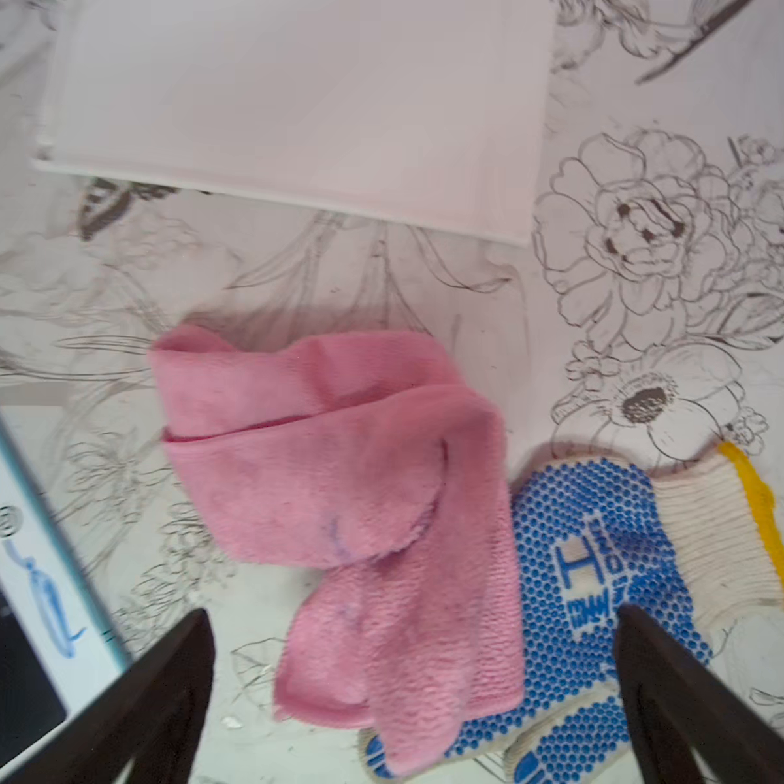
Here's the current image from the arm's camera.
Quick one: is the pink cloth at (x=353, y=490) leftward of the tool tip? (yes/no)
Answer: Yes
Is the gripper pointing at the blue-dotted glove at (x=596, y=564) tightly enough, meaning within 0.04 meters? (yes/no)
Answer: No
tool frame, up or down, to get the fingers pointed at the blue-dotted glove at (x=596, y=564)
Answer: Down
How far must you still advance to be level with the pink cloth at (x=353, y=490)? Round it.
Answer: About 0.07 meters
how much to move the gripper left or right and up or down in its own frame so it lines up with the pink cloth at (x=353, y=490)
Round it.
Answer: Left: 0.02 meters; down: 0.02 meters
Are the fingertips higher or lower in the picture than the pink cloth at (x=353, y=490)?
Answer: Lower
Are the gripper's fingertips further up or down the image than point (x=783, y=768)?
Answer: Up
